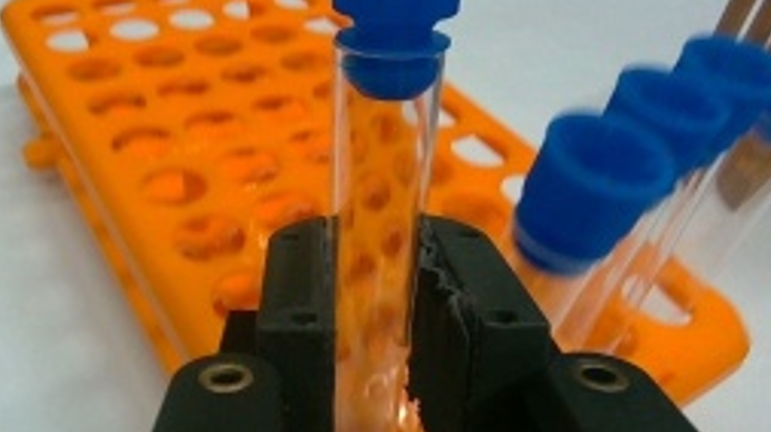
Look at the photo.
(1) What's the minimum gripper opening that fits around the blue cap at 598,174 in millimetres? Just the number.
Solution: 15
(2) Which object lies further away from the lens, the blue cap at 598,174 or the orange rack at 178,62?
Solution: orange rack
(3) In three-dimensional space, how far apart are the orange rack at 178,62 and the blue cap at 598,174 in millimetres? Just the number.
Solution: 177
